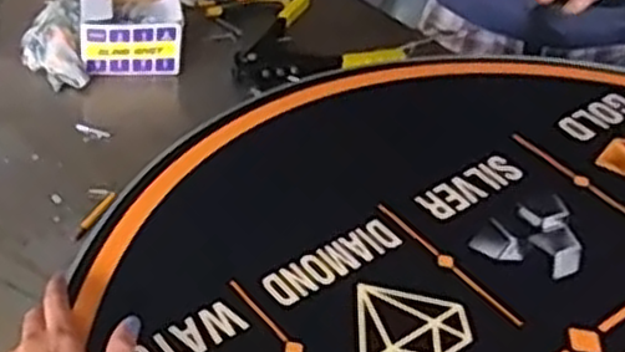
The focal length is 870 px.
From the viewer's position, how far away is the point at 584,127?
916mm

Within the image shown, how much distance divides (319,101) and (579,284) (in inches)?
11.22

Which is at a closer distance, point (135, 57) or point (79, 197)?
point (79, 197)

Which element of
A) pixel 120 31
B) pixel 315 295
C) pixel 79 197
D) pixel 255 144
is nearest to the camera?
pixel 315 295

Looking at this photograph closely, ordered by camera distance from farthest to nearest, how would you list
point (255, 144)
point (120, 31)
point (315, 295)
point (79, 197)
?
1. point (120, 31)
2. point (79, 197)
3. point (255, 144)
4. point (315, 295)

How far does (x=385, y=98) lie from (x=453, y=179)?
4.53 inches

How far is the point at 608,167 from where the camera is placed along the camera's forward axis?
87.9cm

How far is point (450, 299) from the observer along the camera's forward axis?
0.722 meters

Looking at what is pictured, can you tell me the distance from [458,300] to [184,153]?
268mm

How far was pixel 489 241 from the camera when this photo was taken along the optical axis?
779mm

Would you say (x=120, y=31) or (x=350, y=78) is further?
(x=120, y=31)

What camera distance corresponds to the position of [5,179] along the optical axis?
3.140 feet

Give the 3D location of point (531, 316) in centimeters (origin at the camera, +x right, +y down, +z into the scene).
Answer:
(16.5, 10.9, 72.5)

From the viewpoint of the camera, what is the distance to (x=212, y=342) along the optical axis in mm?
647

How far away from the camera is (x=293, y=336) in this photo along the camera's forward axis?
26.25 inches

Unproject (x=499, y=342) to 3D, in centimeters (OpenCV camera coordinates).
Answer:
(13.6, 12.4, 69.5)

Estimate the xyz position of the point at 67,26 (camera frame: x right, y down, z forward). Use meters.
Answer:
(-0.326, -0.201, 1.120)

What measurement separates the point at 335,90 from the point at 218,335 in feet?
1.072

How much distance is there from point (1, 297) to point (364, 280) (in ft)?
1.236

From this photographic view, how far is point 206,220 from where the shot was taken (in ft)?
2.508

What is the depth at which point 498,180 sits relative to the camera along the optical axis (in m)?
0.840

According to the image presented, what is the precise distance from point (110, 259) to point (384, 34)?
743mm

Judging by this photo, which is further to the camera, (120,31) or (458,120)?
(120,31)
